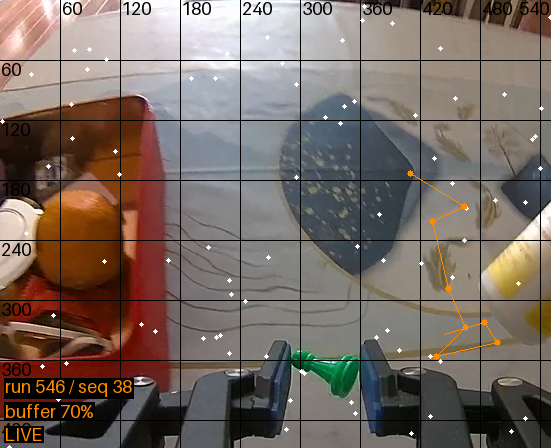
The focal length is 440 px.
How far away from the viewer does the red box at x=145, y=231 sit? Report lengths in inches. About 8.2 in from the camera.
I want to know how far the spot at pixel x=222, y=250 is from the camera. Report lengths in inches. Depth: 10.5 in.
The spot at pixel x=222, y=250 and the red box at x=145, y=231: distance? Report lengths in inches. Somewhere around 2.7 in.
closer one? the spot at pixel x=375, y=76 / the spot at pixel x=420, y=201 The spot at pixel x=420, y=201 is closest.
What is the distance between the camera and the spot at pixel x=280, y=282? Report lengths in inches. The depth is 10.0 in.
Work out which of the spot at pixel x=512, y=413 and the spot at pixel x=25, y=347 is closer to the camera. It's the spot at pixel x=512, y=413.
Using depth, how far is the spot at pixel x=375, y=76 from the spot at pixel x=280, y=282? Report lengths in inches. Somewhere around 9.9 in.
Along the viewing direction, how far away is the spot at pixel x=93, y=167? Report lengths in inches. Its depth is about 12.0 in.
